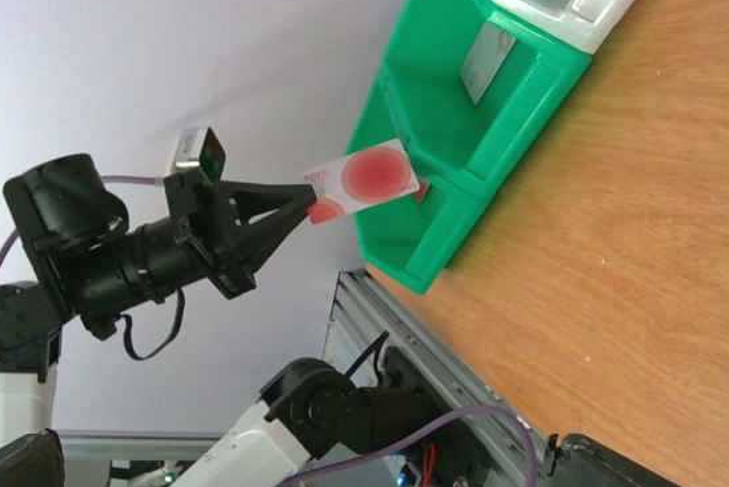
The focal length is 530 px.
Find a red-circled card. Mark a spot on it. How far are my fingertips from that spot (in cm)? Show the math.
Where the fingertips would meet: pixel (303, 461), depth ≈ 9.5 cm
Red-circled card: pixel (376, 175), depth ≈ 40.2 cm
Ahead = object depth - fingertip depth = 40.2 - 9.5 = 30.7 cm
Right of the fingertips ≈ 5.8 cm
Down from the fingertips ≈ -11.0 cm
Distance = √(ahead² + right² + down²) = √(30.7² + 5.8² + (-11.0)²) = 33.1 cm
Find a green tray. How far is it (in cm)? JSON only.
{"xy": [465, 144], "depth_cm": 41.9}
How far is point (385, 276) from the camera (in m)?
0.63
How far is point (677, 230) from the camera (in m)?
0.27
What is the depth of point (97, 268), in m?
0.40
